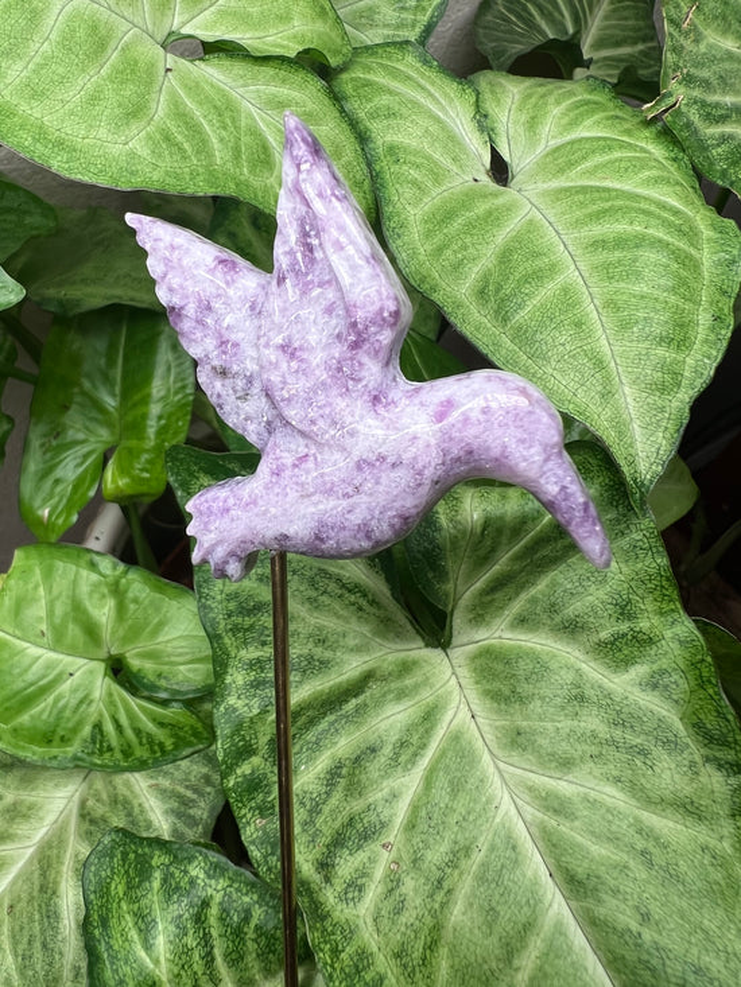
Measured across, the hummingbird wing seen at (328, 299) comes to 1.7 cm.
The carved hummingbird figurine seen at (341, 389) lies at roughly 15.9 cm from the camera.
Lengthwise, the carved hummingbird figurine seen at (341, 389) comes in at around 7.3 cm.
The physical length of the hummingbird wing seen at (328, 299) comes to roughly 3.8 cm.
The segment joining the carved hummingbird figurine seen at (341, 389) and the metal rod seen at (283, 766) has a length of 5.3 cm.
